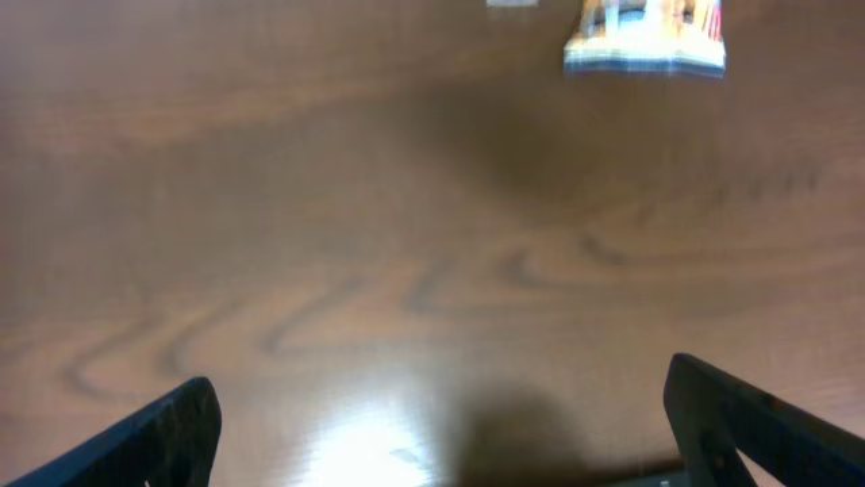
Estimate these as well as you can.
Estimate the gripper-frame move that brings the fingertips to the snack bag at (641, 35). (Unit: mm) Roughly is fine. Use a full sentence.
To touch the snack bag, the robot must shift its gripper 191 millimetres right, 77 millimetres up and 369 millimetres forward.
